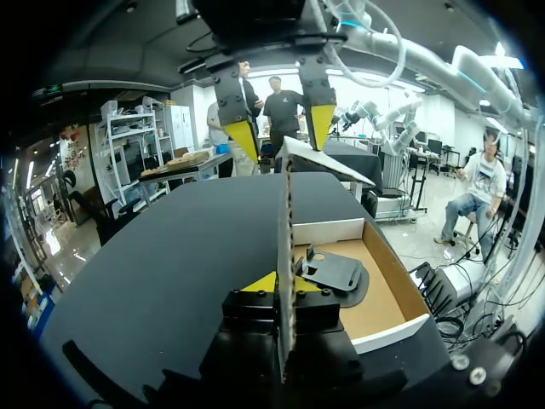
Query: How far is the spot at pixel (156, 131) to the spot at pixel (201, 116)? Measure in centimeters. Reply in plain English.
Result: Between the spot at pixel (156, 131) and the spot at pixel (201, 116), the distance is 176.2 centimeters.
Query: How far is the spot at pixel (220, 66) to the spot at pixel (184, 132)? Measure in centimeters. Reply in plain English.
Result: Between the spot at pixel (220, 66) and the spot at pixel (184, 132), the distance is 434.3 centimeters.
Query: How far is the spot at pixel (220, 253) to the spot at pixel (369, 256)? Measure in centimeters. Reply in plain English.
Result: Between the spot at pixel (220, 253) and the spot at pixel (369, 256), the distance is 25.3 centimeters.
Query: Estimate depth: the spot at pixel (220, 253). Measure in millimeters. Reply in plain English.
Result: The spot at pixel (220, 253) has a depth from the camera of 300 millimeters.
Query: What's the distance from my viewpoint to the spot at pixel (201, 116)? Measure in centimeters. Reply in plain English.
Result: The z-distance from the camera to the spot at pixel (201, 116) is 396.6 centimeters.
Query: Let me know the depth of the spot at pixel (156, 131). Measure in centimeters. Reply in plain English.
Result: The range from the camera to the spot at pixel (156, 131) is 254.7 centimeters.
